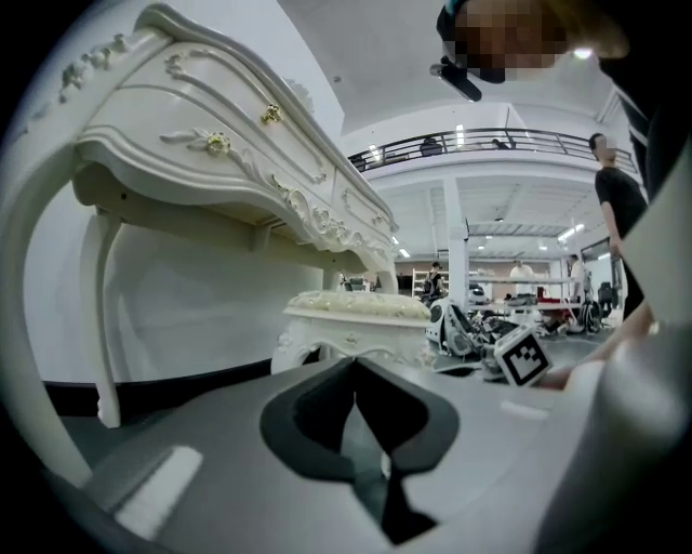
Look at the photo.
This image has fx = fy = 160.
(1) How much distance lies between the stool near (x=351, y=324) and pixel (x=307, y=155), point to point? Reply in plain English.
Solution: The estimated distance from pixel (x=307, y=155) to the stool near (x=351, y=324) is 32.6 cm.
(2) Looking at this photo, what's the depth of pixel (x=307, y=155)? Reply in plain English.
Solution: From the lens, pixel (x=307, y=155) is about 26.7 cm away.
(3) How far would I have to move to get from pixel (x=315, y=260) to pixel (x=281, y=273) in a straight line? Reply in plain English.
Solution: The Euclidean distance from pixel (x=315, y=260) to pixel (x=281, y=273) measures 16.8 cm.
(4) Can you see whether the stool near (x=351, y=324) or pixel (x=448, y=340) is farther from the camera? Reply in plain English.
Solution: Comparing pixel (x=448, y=340) and the stool near (x=351, y=324), the more distant object is pixel (x=448, y=340).
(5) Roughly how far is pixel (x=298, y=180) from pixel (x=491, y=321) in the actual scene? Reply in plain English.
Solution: The distance of pixel (x=298, y=180) from pixel (x=491, y=321) is about 198.1 cm.
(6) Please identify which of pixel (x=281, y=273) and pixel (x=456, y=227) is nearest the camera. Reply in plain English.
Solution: For pixel (x=281, y=273) versus pixel (x=456, y=227), closer to the camera is pixel (x=281, y=273).
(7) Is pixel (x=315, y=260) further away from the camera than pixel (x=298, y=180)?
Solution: Yes.
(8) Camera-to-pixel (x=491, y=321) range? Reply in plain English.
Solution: The camera's distance to pixel (x=491, y=321) comes out to 132.4 cm.
